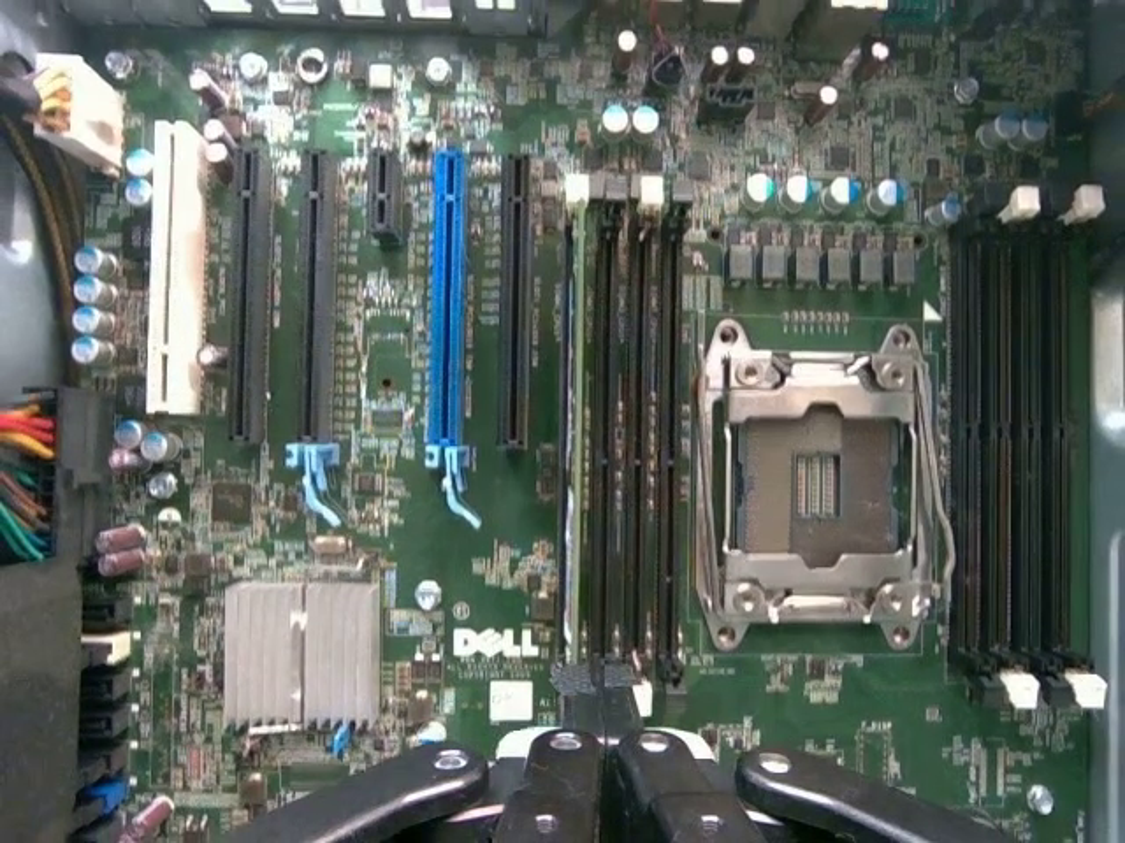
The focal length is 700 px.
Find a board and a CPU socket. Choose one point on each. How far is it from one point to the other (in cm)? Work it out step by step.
Board: at (494, 582), depth ≈ 21.5 cm
CPU socket: at (818, 476), depth ≈ 21.7 cm
Difference across the image ≈ 10.6 cm
Depth difference = 21.7 - 21.5 = 0.2 cm
Total distance = √(difference across the image² + depth difference²) = √(10.6² + 0.2²) = 10.6 cm
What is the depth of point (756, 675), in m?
0.217
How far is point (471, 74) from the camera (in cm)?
21.9
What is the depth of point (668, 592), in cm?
21.4
